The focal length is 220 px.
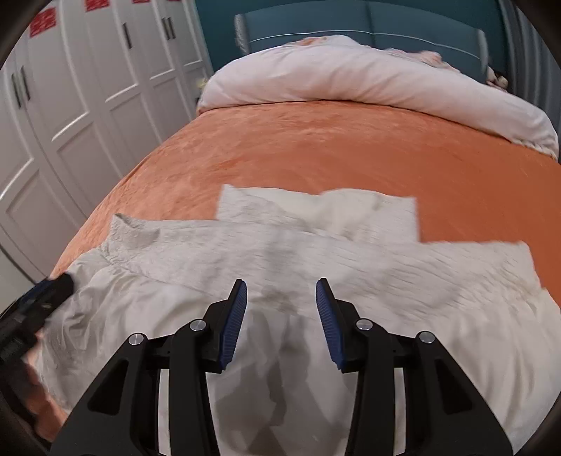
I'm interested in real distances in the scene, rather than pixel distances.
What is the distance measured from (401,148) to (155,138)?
1.436m

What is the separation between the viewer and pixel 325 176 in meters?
0.340

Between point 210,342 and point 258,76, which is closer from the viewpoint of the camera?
point 210,342

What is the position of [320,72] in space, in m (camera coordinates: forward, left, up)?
(0.566, -0.139, 0.526)

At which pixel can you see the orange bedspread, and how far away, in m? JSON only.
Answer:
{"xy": [350, 147], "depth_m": 0.394}

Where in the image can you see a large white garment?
(315,253)

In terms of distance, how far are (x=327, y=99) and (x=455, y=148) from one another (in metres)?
0.466

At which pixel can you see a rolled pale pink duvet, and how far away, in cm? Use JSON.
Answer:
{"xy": [368, 81], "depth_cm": 52.1}

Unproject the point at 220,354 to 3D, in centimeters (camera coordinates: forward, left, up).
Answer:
(6.5, 2.0, -4.2)

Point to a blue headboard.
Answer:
[368, 25]

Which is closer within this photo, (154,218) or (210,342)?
(210,342)

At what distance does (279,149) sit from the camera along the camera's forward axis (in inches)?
16.95

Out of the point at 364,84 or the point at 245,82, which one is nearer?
the point at 364,84

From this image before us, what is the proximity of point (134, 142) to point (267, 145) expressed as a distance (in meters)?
1.102

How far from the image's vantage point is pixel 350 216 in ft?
0.728

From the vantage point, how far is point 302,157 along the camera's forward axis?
15.44 inches

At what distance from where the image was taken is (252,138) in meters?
0.503

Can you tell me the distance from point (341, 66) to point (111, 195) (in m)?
0.788

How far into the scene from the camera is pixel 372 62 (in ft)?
1.599

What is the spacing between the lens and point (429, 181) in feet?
0.964

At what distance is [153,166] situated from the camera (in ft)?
1.654
